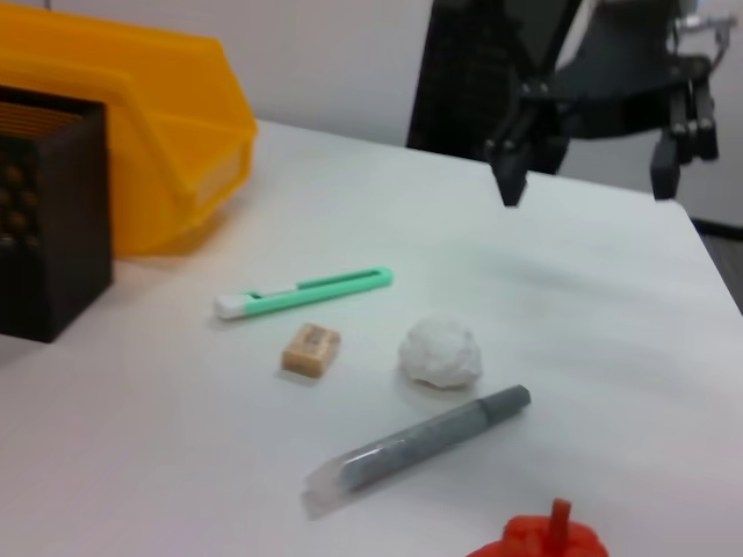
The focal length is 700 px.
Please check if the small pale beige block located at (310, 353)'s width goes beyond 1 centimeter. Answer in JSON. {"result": true}
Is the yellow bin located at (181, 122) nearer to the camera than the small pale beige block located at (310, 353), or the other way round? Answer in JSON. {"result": "small pale beige block"}
